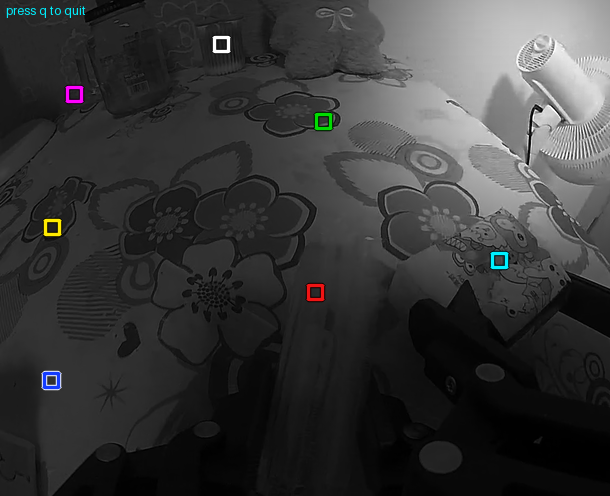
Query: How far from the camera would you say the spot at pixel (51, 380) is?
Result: 12.0 centimetres
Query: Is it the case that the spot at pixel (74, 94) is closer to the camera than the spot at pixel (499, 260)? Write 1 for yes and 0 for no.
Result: 0
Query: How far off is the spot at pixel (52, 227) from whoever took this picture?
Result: 19.8 centimetres
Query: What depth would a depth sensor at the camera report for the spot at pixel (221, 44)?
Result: 34.3 centimetres
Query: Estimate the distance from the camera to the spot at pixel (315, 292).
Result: 11.6 centimetres
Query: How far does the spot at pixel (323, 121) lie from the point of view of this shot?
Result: 26.2 centimetres
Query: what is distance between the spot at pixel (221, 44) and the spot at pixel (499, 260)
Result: 39.0 centimetres
